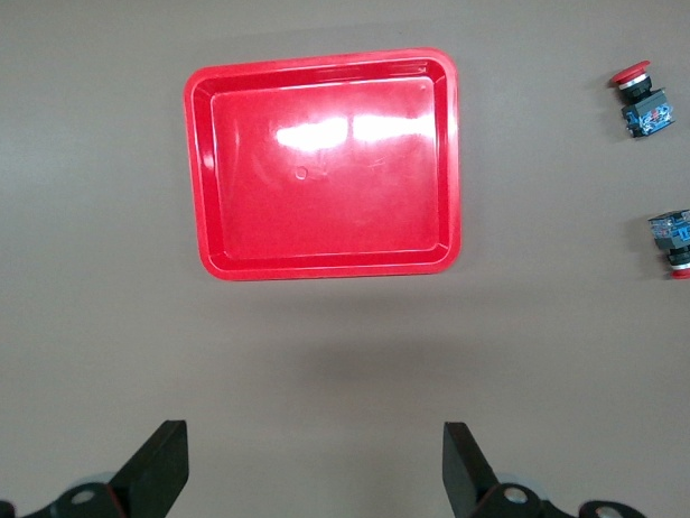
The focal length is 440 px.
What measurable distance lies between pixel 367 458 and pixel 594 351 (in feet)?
1.106

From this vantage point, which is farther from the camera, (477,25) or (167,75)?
(167,75)

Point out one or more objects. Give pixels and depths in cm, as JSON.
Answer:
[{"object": "red tray", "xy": [324, 162], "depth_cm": 55.7}]

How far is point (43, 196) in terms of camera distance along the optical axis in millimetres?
600

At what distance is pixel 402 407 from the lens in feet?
1.945

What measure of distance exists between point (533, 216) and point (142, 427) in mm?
624

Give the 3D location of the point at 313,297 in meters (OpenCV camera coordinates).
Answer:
(-0.043, 0.052, 0.584)

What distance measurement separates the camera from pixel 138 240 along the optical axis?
1.954 feet

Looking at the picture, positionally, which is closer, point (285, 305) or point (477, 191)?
point (477, 191)

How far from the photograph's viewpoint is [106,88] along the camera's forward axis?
1.871 feet

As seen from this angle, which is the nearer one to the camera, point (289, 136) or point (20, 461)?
point (289, 136)

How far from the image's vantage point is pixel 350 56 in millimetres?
510

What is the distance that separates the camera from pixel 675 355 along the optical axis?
55.0 cm

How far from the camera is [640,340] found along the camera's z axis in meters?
0.552

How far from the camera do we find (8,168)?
0.598 m

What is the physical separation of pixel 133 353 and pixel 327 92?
452 millimetres

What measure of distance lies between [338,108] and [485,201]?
21.8 centimetres

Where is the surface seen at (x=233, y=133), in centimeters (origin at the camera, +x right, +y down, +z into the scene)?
(-14.4, -16.1, 56.2)
